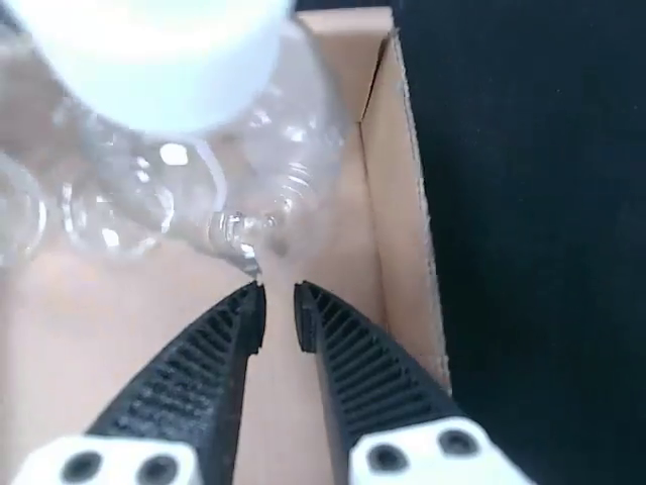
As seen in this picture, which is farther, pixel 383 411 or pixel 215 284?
pixel 215 284

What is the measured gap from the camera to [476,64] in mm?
170

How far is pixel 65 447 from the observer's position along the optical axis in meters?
0.077

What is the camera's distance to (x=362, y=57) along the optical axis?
0.461 feet

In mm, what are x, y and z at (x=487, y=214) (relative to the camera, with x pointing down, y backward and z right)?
(-7, -160, 59)

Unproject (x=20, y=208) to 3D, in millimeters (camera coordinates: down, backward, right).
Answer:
(-9, -153, -99)

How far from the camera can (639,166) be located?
6.26 inches

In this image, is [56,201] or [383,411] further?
[56,201]

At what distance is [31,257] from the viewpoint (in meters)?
0.151

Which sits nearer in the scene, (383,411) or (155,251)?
(383,411)

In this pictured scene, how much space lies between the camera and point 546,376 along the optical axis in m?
0.151

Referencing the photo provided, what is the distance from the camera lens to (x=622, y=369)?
0.491 ft

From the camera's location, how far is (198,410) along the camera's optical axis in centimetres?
8.8

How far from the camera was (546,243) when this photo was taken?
0.158m

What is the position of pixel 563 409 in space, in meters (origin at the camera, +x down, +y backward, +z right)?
(0.056, -0.149, 0.080)

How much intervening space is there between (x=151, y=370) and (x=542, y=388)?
123mm

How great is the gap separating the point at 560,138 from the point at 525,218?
3.2 centimetres

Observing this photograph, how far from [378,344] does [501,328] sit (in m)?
0.070

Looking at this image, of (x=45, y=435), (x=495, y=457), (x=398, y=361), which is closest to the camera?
(x=495, y=457)

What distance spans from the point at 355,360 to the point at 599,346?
0.099 m

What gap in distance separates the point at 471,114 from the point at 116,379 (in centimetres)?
15.1

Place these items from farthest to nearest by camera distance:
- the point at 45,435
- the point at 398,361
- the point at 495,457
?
1. the point at 45,435
2. the point at 398,361
3. the point at 495,457
